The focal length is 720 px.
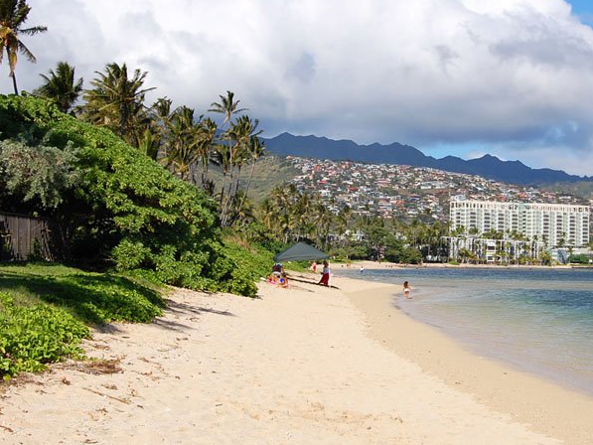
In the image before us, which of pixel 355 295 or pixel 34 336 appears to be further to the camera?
pixel 355 295

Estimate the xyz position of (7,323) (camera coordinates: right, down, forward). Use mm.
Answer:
(-3589, 1252, 9210)

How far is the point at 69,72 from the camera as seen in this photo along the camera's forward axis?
4278 cm

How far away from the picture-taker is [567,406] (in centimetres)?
1158

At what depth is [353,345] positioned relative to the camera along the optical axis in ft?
56.6

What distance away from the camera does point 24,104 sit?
23906 mm

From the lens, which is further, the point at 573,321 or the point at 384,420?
the point at 573,321

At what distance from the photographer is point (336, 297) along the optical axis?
34850 mm

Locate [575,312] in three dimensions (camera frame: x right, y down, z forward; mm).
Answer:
(13199, 4256, 33842)

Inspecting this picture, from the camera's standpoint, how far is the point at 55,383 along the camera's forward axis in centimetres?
823

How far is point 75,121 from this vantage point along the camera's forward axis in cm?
2465

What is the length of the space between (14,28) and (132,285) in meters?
24.5

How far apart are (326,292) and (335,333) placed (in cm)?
1811

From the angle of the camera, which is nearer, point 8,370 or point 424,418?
point 8,370

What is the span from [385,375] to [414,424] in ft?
12.0

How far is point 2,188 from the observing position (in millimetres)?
20959

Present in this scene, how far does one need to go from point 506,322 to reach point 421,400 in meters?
16.9

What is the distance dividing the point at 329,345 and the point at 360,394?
565cm

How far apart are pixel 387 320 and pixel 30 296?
15836 mm

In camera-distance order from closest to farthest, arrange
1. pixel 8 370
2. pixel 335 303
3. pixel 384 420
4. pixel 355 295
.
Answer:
1. pixel 8 370
2. pixel 384 420
3. pixel 335 303
4. pixel 355 295

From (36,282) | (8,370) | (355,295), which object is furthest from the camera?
(355,295)

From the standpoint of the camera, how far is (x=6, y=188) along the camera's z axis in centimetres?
2070

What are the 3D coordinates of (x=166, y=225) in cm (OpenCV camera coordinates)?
(-406, 11, 2285)
